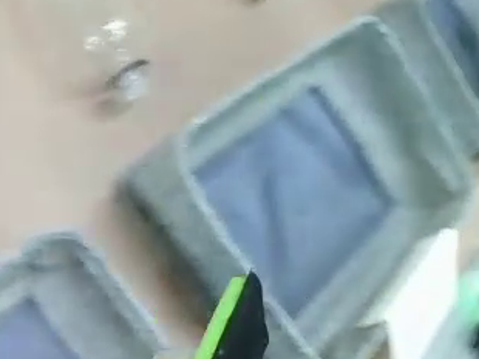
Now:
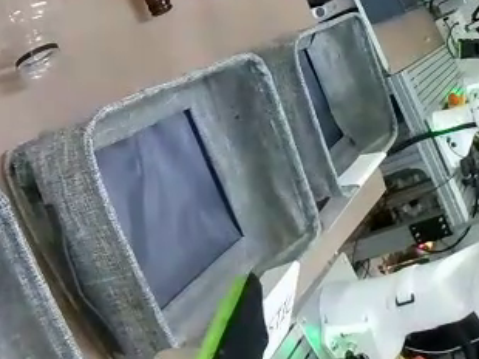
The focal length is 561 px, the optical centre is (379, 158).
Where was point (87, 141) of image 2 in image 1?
[181, 159]
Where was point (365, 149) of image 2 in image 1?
out of view
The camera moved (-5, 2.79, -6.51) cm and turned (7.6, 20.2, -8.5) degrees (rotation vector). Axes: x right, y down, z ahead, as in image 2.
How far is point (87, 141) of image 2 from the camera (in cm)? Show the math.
Match in image 1: (181, 159)
Lens distortion: too large to triangulate
Depth ≈ 35.3 cm
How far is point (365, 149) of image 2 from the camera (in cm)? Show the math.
Match in image 1: out of view, so can't triangulate
Depth ≈ 95.1 cm
